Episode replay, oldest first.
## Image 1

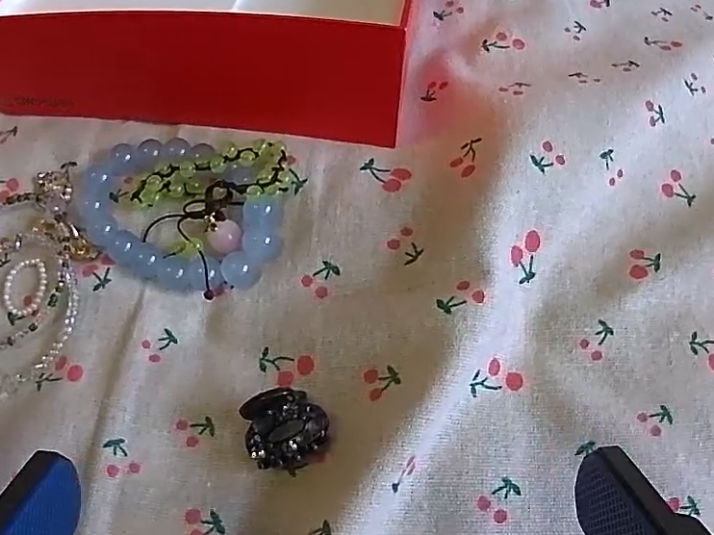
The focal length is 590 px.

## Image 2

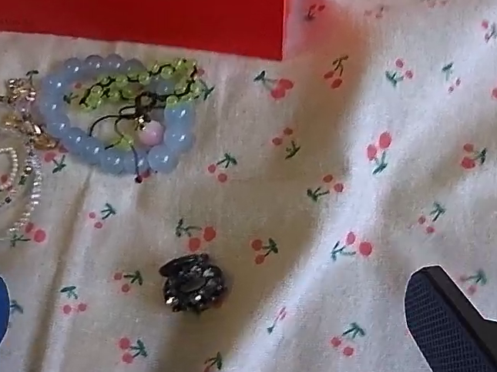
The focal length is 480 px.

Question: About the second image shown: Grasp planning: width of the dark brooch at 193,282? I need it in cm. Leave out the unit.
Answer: 2.5

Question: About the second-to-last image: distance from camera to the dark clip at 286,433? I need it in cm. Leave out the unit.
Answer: 15.8

